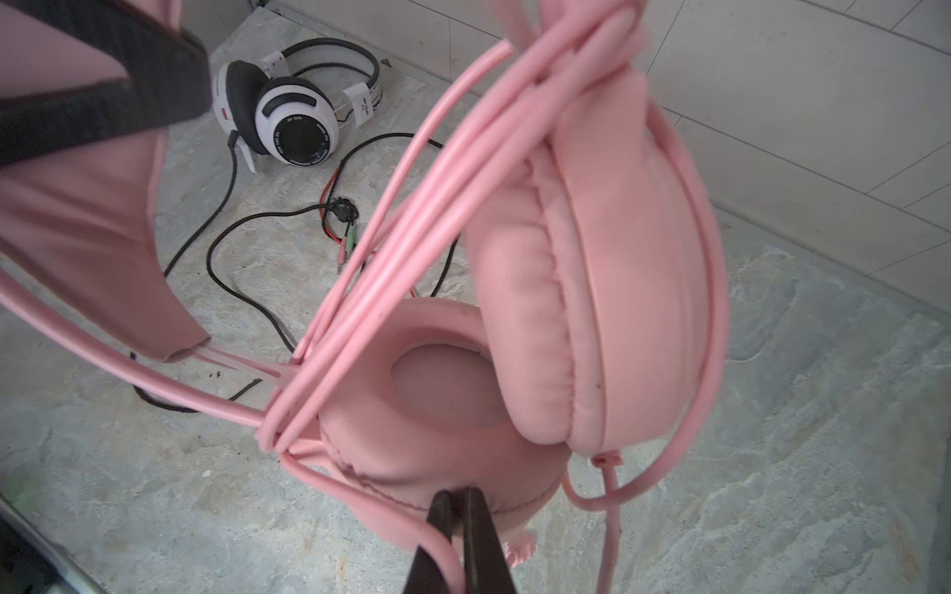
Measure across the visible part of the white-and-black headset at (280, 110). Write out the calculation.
Real size ≈ 20.8 cm
Edge pixels: (222, 128), (379, 82)
Size in the image = √((379 - 222)² + (128 - 82)²) = 164 px
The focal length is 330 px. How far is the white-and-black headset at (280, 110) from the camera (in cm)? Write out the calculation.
Distance = focal length · real size / size in the image = 330 · 20.8 / 164 = 41.9 cm
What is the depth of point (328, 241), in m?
0.45
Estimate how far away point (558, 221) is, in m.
0.07
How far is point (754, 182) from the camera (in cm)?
42.8
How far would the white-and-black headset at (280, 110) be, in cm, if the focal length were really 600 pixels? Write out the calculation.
Distance = focal length · real size / size in the image = 600 · 20.8 / 164 = 76.1 cm
